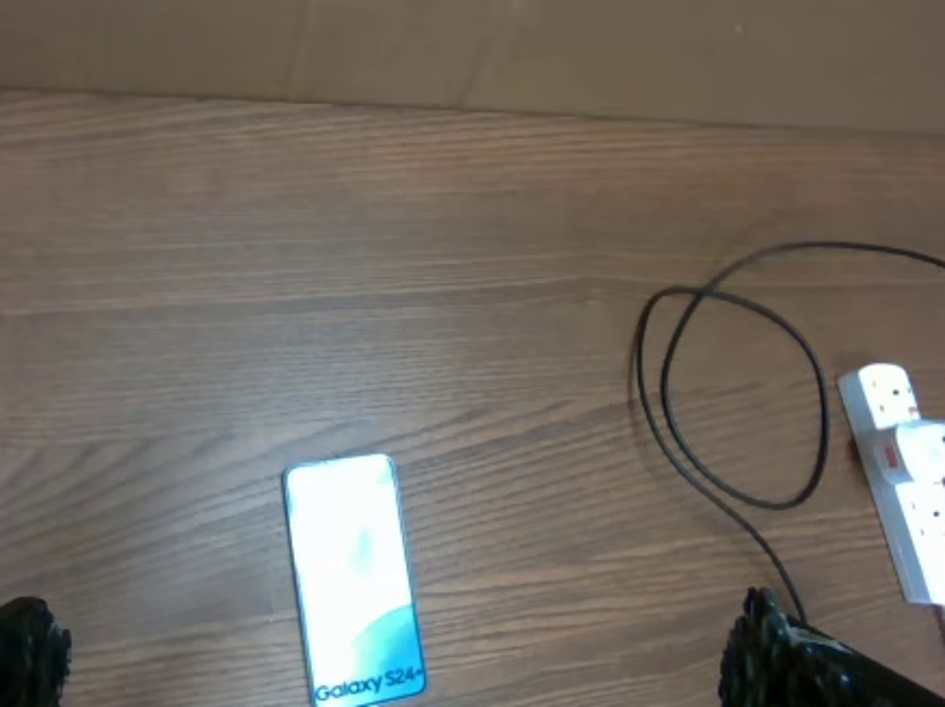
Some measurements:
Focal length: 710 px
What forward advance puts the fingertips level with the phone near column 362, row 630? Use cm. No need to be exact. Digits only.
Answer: 27
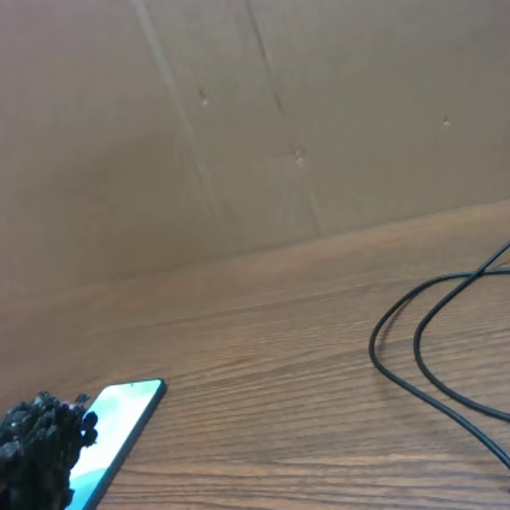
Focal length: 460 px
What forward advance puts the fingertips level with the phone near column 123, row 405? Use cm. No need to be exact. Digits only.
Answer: 26
